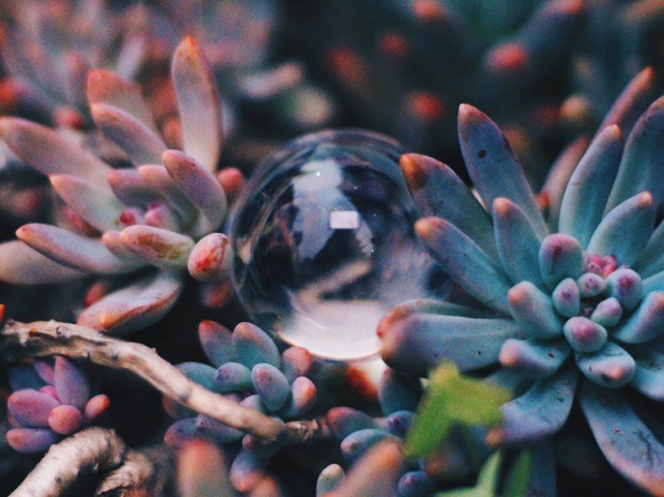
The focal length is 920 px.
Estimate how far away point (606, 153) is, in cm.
18.4
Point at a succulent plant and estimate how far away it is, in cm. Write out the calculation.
Position in the image: (50, 403)
Edges: (6, 437), (87, 375)
Apparent size = √((87 - 6)² + (437 - 375)²) = 102 px
Actual size ≈ 2.1 cm
Depth = focal length · actual size / apparent size = 920 · 2.1 / 102 = 18.9 cm
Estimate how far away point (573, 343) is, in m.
0.174
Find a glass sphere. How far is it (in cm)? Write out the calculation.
Position in the image: (328, 243)
Edges: (322, 355), (336, 131)
Apparent size = √((336 - 322)² + (355 - 131)²) = 224 px
Actual size ≈ 4.8 cm
Depth = focal length · actual size / apparent size = 920 · 4.8 / 224 = 19.7 cm
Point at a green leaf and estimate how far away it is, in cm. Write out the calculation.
Position in the image: (452, 408)
Edges: (406, 440), (490, 384)
Apparent size = √((490 - 406)² + (440 - 384)²) = 101 px
Actual size ≈ 1.6 cm
Depth = focal length · actual size / apparent size = 920 · 1.6 / 101 = 14.6 cm
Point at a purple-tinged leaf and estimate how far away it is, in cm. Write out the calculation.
Position in the image: (441, 339)
Edges: (380, 339), (525, 337)
Apparent size = √((525 - 380)² + (339 - 337)²) = 145 px
Actual size ≈ 2.7 cm
Depth = focal length · actual size / apparent size = 920 · 2.7 / 145 = 17.1 cm
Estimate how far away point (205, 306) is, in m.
0.204
